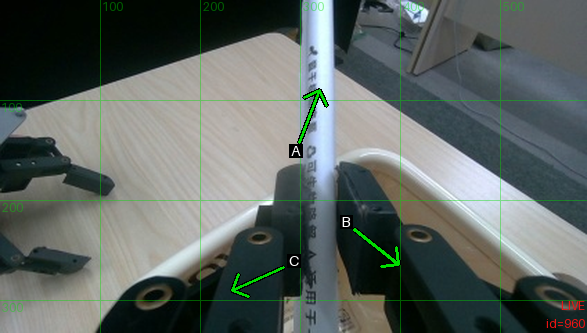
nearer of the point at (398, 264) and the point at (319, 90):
the point at (398, 264)
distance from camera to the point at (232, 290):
0.053 metres
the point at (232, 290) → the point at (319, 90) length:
0.081 metres
